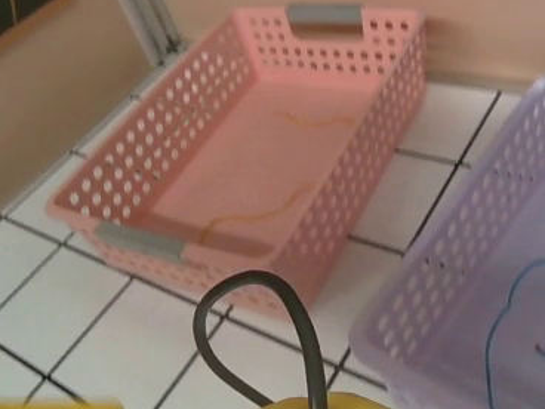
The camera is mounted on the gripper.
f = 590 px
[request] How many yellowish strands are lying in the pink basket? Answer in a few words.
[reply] Two strands
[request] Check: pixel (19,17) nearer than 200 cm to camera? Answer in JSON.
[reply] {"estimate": true}
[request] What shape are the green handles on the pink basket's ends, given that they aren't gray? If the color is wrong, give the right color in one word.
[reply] Gray
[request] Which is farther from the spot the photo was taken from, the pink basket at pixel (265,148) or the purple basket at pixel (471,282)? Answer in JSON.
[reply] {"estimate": "pink basket"}
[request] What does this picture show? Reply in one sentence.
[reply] Two plastic baskets, one pink and one purple, sit on a white tiled surface with thin strands inside them, and a dark loop of cable is in the foreground.
